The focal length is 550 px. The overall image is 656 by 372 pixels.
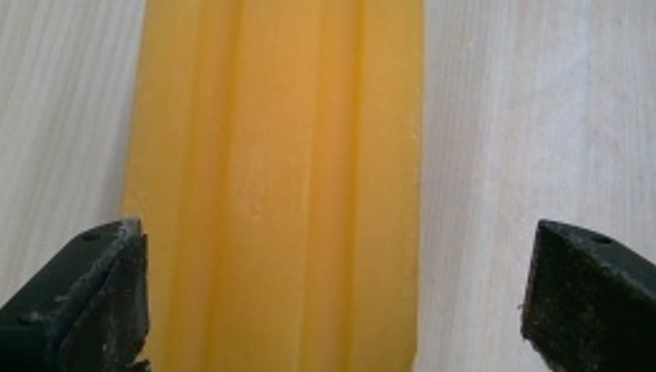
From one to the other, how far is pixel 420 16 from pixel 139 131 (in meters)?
0.075

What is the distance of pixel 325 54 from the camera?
0.137 meters

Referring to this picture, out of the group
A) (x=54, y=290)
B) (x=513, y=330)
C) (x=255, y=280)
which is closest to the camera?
(x=54, y=290)

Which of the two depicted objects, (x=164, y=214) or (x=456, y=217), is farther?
(x=456, y=217)

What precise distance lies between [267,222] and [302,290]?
0.057 ft

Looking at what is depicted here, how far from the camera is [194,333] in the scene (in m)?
0.121

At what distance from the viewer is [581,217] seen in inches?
8.37

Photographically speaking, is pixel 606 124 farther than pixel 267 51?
Yes

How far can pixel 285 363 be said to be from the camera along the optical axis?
118mm

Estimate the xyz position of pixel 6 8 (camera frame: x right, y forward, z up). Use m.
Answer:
(-0.145, 0.239, 0.080)

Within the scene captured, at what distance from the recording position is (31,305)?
64mm

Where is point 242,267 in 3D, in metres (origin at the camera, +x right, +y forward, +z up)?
(-0.020, 0.123, -0.019)

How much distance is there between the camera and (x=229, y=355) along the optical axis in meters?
0.118

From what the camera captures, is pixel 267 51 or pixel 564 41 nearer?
pixel 267 51

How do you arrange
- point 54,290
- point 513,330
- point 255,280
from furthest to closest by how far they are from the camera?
point 513,330, point 255,280, point 54,290

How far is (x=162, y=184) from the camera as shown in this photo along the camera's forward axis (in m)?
0.129

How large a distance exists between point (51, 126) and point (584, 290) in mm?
214

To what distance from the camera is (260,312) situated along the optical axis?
120 mm

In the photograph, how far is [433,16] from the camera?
0.234 meters

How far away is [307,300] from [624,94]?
17.0cm

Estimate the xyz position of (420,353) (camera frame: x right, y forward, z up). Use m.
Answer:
(0.034, 0.201, -0.062)

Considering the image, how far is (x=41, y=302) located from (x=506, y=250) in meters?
0.178
